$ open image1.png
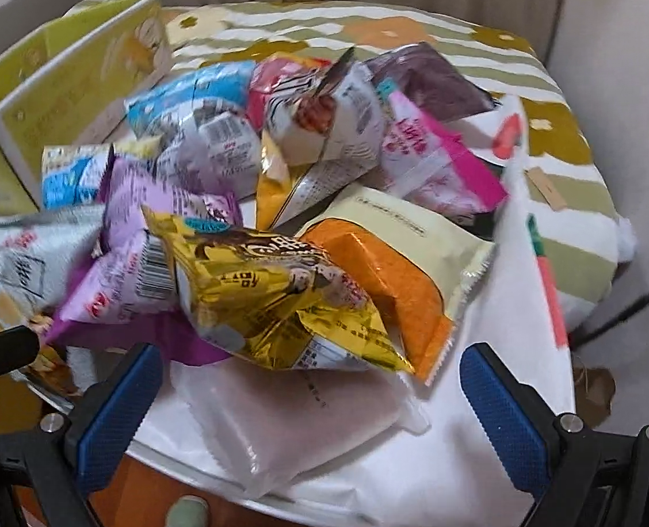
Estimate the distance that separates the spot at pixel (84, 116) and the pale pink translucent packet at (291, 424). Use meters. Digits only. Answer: 0.332
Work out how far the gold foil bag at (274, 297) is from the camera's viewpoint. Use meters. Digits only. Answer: 0.110
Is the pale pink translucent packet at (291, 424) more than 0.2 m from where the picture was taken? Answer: No.
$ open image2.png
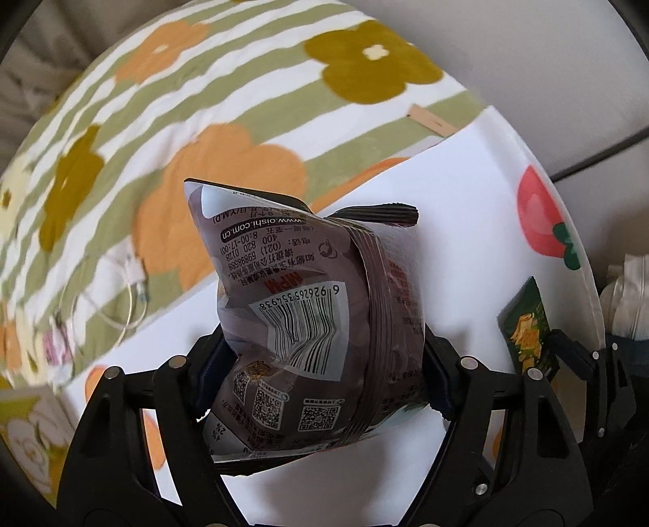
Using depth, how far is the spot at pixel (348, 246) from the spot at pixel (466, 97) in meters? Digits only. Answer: 0.474
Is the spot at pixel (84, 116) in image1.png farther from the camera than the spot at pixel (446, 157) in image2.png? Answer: Yes.
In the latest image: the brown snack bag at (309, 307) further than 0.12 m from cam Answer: No.
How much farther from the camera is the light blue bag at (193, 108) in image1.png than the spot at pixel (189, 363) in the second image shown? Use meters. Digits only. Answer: 0.143
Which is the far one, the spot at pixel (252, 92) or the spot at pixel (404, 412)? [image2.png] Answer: spot at pixel (252, 92)
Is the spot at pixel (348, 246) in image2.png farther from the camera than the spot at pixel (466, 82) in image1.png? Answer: No.
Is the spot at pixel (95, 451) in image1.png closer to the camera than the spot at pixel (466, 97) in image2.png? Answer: Yes.
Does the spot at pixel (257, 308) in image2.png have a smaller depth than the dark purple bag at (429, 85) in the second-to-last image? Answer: Yes.
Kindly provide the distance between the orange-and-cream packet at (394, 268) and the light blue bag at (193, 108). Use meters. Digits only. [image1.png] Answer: 0.174
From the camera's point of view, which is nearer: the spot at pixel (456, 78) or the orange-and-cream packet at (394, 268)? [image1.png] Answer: orange-and-cream packet at (394, 268)
